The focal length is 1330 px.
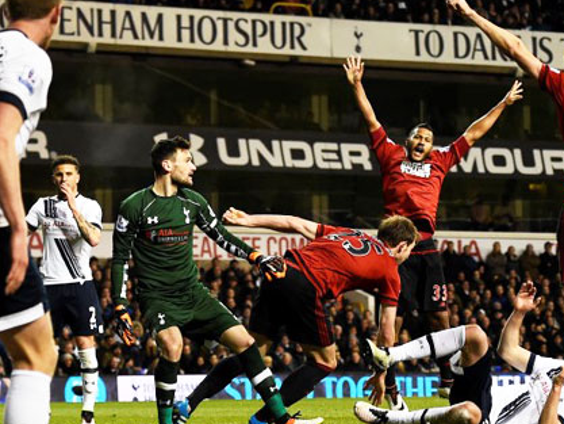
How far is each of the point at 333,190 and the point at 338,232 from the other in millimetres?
23262

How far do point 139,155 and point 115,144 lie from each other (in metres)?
0.61

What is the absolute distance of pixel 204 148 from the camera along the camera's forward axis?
104 ft

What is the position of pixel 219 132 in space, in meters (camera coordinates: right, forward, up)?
(-1.49, 31.94, 1.92)

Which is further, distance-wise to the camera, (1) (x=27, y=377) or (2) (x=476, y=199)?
(2) (x=476, y=199)

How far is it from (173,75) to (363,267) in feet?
75.4

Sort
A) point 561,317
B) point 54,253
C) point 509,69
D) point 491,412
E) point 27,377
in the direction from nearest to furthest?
point 27,377
point 491,412
point 54,253
point 561,317
point 509,69

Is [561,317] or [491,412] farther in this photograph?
[561,317]

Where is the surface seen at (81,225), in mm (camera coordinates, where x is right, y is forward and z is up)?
(-1798, 11976, -122)

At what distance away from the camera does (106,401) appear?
2158 cm

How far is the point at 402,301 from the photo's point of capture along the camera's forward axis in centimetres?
1337

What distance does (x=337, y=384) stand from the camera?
77.1ft

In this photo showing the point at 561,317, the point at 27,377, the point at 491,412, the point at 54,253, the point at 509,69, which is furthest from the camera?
the point at 509,69

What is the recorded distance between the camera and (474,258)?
29831 millimetres

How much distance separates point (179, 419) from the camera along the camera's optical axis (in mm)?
10043

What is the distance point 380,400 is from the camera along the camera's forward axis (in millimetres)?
10526

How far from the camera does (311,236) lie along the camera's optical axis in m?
10.2

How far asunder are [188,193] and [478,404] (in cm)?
279

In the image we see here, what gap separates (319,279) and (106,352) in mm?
13486

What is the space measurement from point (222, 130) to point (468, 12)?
23.4m

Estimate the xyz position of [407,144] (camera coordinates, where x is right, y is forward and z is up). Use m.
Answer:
(1.25, 13.16, 0.67)

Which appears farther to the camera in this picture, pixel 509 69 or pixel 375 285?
pixel 509 69

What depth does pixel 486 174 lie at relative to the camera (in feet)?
111
